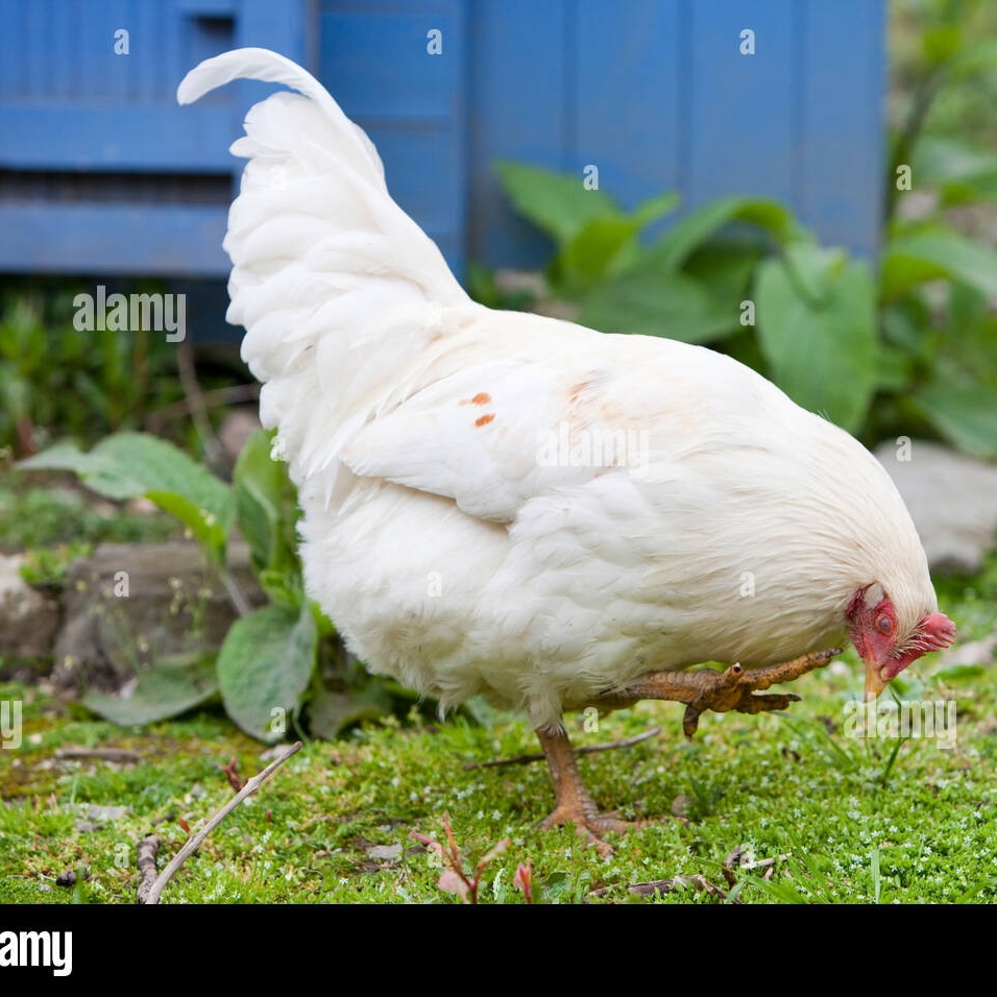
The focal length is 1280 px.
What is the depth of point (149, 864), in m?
3.516
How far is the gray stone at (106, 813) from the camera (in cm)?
386.3
